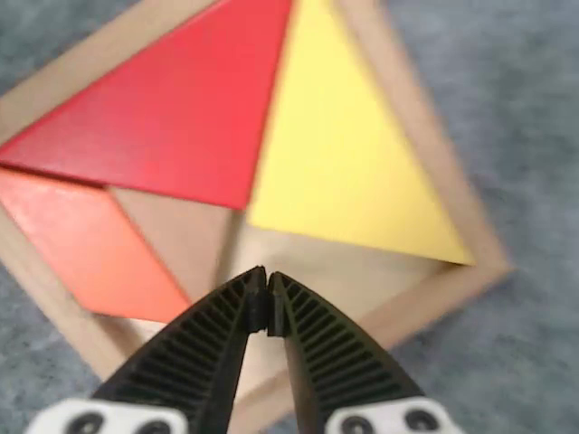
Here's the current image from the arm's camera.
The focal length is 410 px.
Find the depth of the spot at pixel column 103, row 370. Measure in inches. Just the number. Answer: 4.9
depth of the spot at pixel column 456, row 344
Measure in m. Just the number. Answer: 0.140
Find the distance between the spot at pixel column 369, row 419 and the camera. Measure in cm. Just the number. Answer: 7.3
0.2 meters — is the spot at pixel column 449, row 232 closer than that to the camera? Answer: yes
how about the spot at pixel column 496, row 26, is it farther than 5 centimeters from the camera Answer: yes
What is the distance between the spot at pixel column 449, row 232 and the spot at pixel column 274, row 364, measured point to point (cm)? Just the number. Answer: 6.9
